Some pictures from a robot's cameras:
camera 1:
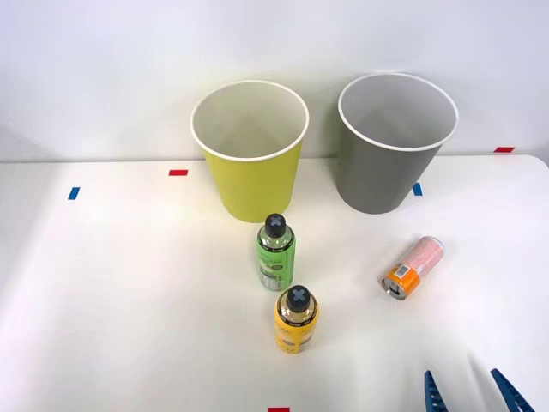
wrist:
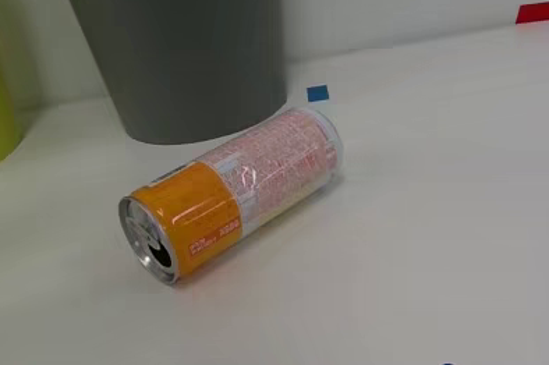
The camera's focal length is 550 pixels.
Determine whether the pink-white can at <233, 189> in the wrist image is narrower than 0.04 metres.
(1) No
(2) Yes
1

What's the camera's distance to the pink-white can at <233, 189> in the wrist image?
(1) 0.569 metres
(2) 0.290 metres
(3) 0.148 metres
2

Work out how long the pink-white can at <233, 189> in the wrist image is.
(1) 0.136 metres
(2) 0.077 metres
1

